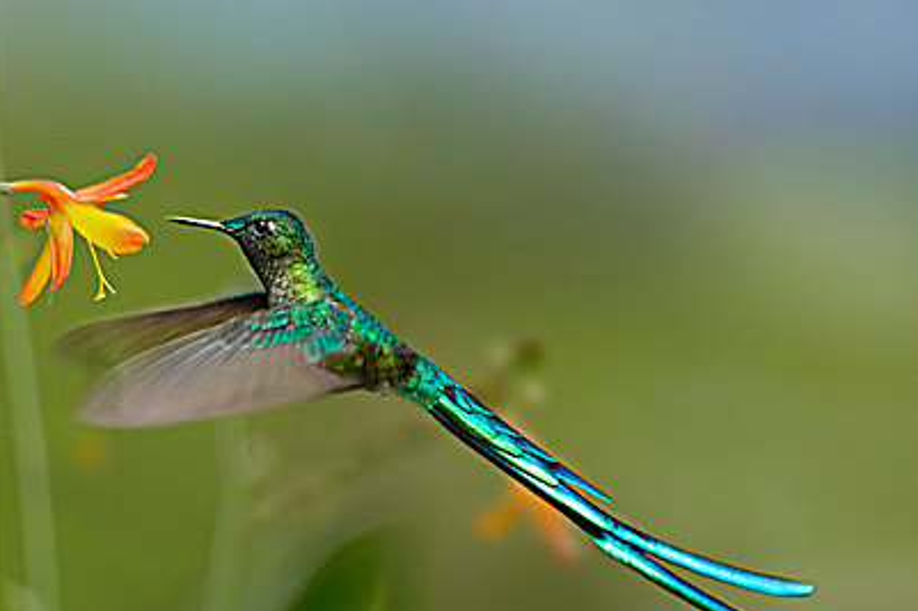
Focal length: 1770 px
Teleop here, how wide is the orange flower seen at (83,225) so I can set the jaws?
42 millimeters wide.
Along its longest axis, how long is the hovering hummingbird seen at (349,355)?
Somewhere around 173 millimeters.
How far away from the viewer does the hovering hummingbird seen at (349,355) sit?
The camera is 415 millimeters from the hovering hummingbird seen at (349,355).
